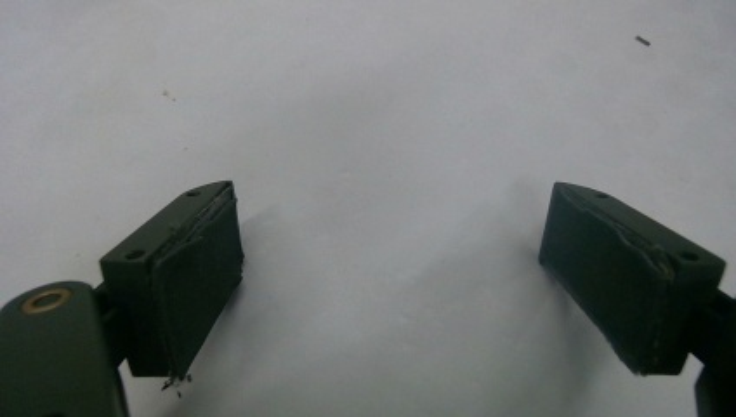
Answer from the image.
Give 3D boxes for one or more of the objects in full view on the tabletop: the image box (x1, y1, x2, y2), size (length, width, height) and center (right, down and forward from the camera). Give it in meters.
- small dark plastic piece: [101, 182, 243, 377], [0.043, 0.013, 0.035], [-0.039, 0.013, 0.082] m

